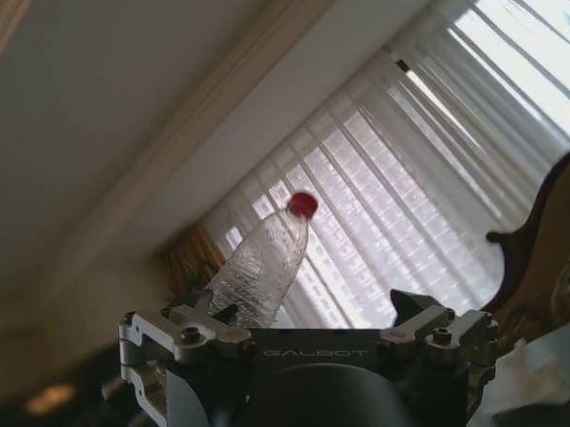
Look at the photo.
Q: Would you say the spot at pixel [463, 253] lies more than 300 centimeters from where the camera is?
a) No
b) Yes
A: a) No
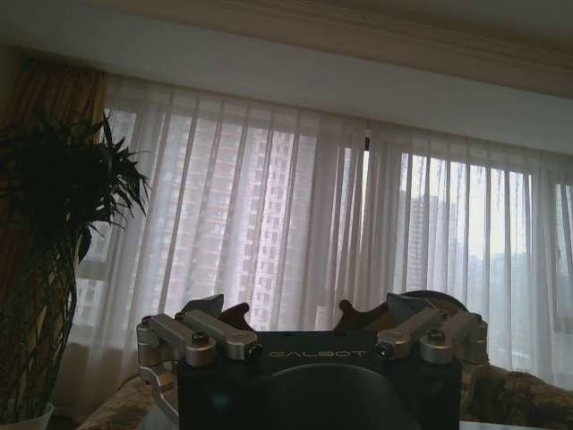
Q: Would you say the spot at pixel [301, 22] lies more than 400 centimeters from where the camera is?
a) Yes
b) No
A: b) No
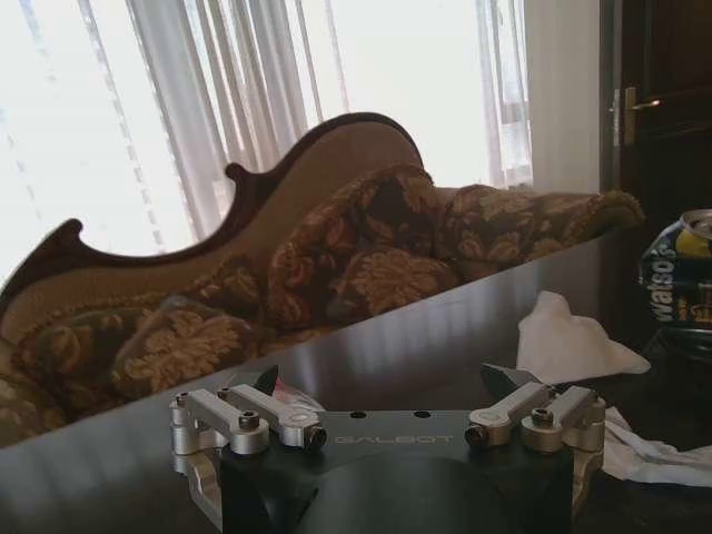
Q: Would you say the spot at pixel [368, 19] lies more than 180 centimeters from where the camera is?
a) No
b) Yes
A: b) Yes
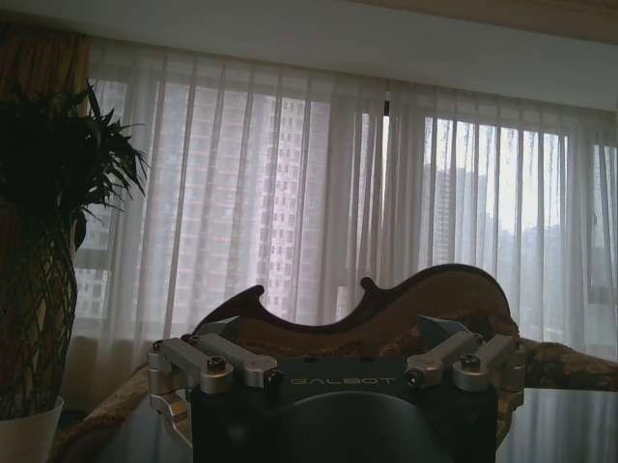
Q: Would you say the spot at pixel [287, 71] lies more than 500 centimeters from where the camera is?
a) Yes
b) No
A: b) No
